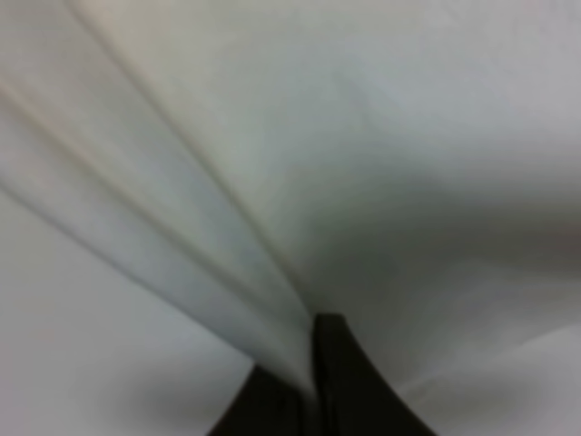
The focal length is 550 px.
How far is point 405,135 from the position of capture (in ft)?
0.51

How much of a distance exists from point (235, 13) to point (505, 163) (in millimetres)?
86

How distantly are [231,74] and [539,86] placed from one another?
0.08m

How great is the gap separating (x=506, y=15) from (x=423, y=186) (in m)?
0.05

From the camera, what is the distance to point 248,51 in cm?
14.2

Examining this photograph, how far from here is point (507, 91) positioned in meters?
0.15

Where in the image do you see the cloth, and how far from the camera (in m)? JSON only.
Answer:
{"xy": [300, 153], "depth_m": 0.155}

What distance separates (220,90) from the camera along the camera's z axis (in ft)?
0.48

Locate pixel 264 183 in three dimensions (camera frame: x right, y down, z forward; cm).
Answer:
(-0.7, -1.1, 15.8)

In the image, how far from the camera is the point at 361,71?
0.470ft

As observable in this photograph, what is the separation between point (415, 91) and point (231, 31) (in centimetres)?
5.1

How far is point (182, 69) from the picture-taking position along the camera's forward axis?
14.3cm

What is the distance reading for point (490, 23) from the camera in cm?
14.1

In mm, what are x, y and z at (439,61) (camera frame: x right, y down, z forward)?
(39, -42, 144)

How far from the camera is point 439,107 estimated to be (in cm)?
14.9
